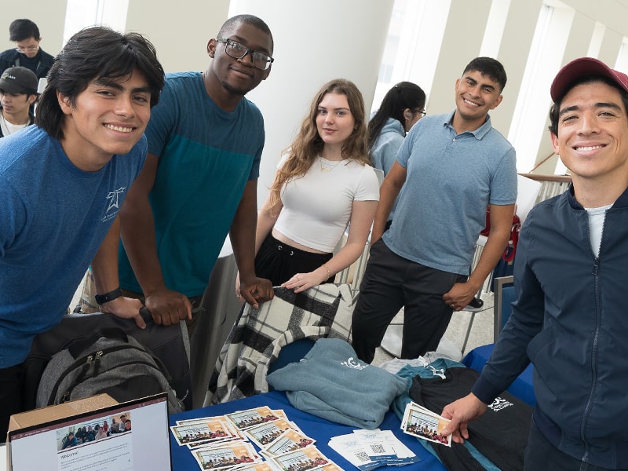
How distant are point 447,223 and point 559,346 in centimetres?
128

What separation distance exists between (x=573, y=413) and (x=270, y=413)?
3.00 feet

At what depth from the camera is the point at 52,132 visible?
1.39 meters

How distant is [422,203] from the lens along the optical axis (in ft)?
8.71

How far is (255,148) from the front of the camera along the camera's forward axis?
2175 millimetres

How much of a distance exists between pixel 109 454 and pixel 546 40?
11359 mm

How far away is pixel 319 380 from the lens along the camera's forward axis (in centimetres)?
192

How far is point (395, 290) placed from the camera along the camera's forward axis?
276 cm

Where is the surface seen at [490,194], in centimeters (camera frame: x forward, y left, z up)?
(260, -81, 19)

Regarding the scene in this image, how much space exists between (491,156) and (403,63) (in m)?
6.11

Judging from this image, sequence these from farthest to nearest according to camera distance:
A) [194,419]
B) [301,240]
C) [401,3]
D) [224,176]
[401,3], [301,240], [224,176], [194,419]

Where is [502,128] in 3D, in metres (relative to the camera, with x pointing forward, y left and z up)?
(9.81, -3.28, 1.87)

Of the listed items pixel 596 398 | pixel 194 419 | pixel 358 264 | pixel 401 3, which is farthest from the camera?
pixel 401 3

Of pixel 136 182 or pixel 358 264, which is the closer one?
pixel 136 182

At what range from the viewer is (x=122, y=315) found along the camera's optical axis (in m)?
1.83

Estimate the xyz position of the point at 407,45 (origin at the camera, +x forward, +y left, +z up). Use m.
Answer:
(8.21, -1.37, 2.78)

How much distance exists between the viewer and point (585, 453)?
132 cm

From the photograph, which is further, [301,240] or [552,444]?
[301,240]

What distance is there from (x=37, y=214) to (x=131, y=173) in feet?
1.26

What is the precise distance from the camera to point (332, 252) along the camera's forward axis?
8.57ft

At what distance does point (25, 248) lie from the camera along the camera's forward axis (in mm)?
1388

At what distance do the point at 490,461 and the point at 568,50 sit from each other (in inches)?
415

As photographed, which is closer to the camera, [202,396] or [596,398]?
[596,398]
